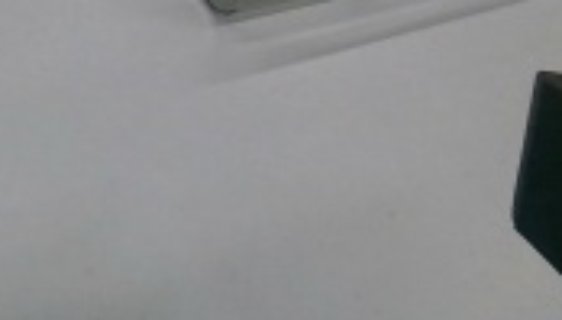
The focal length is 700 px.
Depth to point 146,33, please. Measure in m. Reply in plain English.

Point 146,33 sits about 0.231 m away.

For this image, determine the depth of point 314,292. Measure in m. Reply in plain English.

0.188 m or so.

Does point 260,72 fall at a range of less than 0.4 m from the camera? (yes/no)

yes

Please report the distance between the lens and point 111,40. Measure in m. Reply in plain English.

0.225 m.

